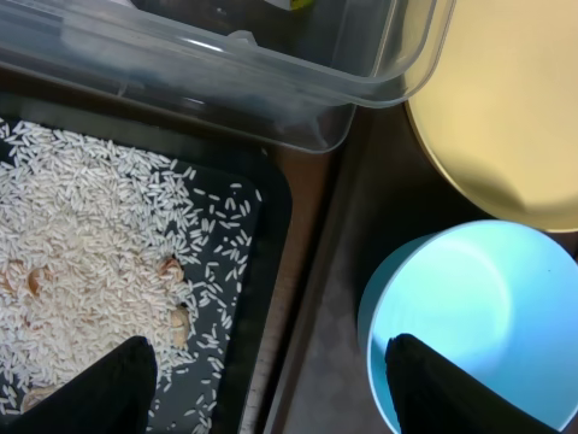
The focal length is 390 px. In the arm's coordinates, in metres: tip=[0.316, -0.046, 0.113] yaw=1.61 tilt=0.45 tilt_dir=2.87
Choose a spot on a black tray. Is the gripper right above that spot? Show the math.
Black tray: pixel (229, 300)
Spot straight below the gripper: (233, 274)
Offset right in the picture ≈ -0.003 m
Offset up in the picture ≈ -0.014 m
Picture right, in the arm's axes = (cos(yaw), sin(yaw)) = (cos(1.61), sin(1.61)) = (-0.039, 0.999)
Picture up, in the arm's axes = (-sin(yaw), cos(yaw)) = (-0.999, -0.039)
Move = offset right * picture right + offset up * picture up = -0.003 * (-0.039, 0.999) + (-0.014) * (-0.999, -0.039) = (0.014, -0.002) m
New position = tip + move = (0.316, -0.046) + (0.014, -0.002) = (0.330, -0.048) m
Distance to move = sqrt(0.014^2 + (-0.002)^2) = 0.014 m
Lined up (within 0.02 m)? 0.014 < 0.02, so yes
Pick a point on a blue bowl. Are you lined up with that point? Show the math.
Blue bowl: pixel (482, 326)
Spot straight below the gripper: (233, 274)
Offset right in the picture ≈ 0.146 m
Offset up in the picture ≈ -0.033 m
Picture right, in the arm's axes = (cos(yaw), sin(yaw)) = (cos(1.61), sin(1.61)) = (-0.039, 0.999)
Picture up, in the arm's axes = (-sin(yaw), cos(yaw)) = (-0.999, -0.039)
Move = offset right * picture right + offset up * picture up = 0.146 * (-0.039, 0.999) + (-0.033) * (-0.999, -0.039) = (0.027, 0.147) m
New position = tip + move = (0.316, -0.046) + (0.027, 0.147) = (0.343, 0.101) m
Distance to move = sqrt(0.027^2 + 0.147^2) = 0.149 m
Lined up (within 0.02 m)? 0.149 >= 0.02, so no
